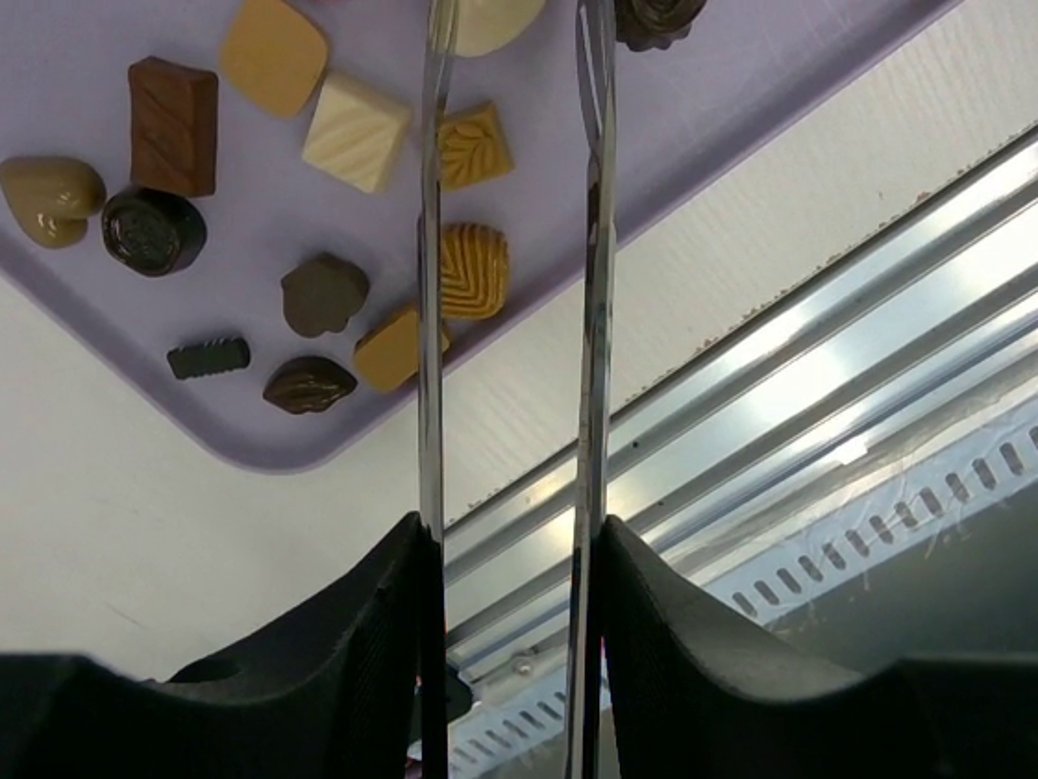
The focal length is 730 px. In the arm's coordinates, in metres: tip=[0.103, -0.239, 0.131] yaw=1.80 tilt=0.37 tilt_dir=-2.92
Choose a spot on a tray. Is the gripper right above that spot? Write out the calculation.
Tray: at (30, 74)
Going straight down, the gripper lands at: (512, 331)
Offset right in the image ≈ -0.141 m
Offset up in the image ≈ 0.080 m
Image right, in the arm's axes = (cos(yaw), sin(yaw)) = (cos(1.80), sin(1.80)) = (-0.227, 0.974)
Image up, in the arm's axes = (-sin(yaw), cos(yaw)) = (-0.974, -0.227)
Move = offset right · image right + offset up · image up = -0.141 · (-0.227, 0.974) + 0.080 · (-0.974, -0.227) = (-0.046, -0.155) m
Goal = tip + move = (0.103, -0.239) + (-0.046, -0.155) = (0.057, -0.394) m
Distance to move = √((-0.046)² + (-0.155)²) = 0.162 m
Lined up (within 0.02 m)? 0.162 ≥ 0.02, so no
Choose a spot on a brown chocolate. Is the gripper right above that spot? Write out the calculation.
Brown chocolate: at (309, 383)
Going straight down, the gripper lands at: (512, 331)
Offset right in the image ≈ -0.072 m
Offset up in the image ≈ -0.016 m
Image right, in the arm's axes = (cos(yaw), sin(yaw)) = (cos(1.80), sin(1.80)) = (-0.227, 0.974)
Image up, in the arm's axes = (-sin(yaw), cos(yaw)) = (-0.974, -0.227)
Move = offset right · image right + offset up · image up = -0.072 · (-0.227, 0.974) + (-0.016) · (-0.974, -0.227) = (0.032, -0.066) m
Goal = tip + move = (0.103, -0.239) + (0.032, -0.066) = (0.135, -0.305) m
Distance to move = √(0.032² + (-0.066)²) = 0.073 m
Lined up (within 0.02 m)? 0.073 ≥ 0.02, so no
